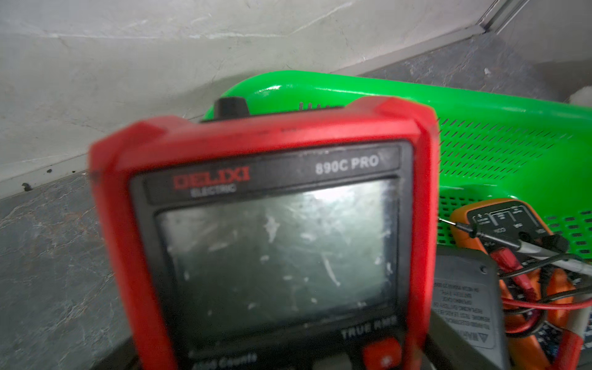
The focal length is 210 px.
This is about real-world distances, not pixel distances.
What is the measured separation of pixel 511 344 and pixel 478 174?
0.485 ft

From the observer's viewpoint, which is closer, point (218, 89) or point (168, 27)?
point (168, 27)

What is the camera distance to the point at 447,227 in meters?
0.207

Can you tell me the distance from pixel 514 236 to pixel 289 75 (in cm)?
23.2

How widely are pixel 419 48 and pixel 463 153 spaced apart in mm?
214

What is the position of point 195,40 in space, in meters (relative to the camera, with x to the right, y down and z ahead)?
(-0.093, -0.118, 0.192)

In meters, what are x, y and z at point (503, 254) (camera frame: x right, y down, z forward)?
(0.170, 0.060, 0.169)

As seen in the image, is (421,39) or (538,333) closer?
(538,333)

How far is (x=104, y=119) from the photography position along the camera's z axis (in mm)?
211

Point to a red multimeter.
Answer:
[266,224]

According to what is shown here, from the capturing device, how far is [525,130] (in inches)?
7.36

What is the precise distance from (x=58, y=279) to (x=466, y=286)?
33.1cm

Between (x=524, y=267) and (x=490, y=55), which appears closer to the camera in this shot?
(x=524, y=267)

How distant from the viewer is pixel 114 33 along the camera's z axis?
0.162 m

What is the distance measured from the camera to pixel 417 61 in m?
0.323

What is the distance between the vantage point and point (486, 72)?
12.91 inches

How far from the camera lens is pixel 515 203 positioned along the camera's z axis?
19.8 centimetres

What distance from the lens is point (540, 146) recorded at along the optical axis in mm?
199
